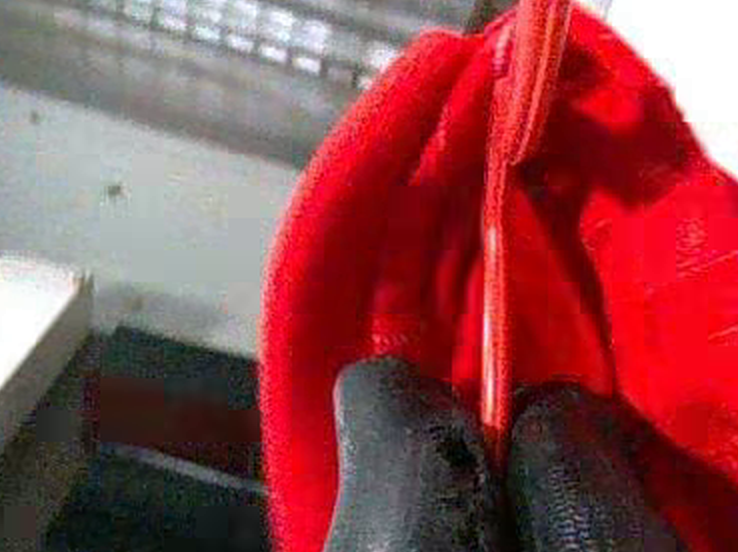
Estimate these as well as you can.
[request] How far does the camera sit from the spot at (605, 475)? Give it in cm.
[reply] around 6.9 centimeters
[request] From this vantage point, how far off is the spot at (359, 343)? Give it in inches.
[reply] around 4.5 inches
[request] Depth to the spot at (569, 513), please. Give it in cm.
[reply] around 6.5 centimeters
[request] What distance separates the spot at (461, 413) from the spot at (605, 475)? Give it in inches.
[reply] around 0.6 inches
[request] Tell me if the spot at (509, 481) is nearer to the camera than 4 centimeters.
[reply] nope
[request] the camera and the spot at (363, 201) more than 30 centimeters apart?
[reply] nope
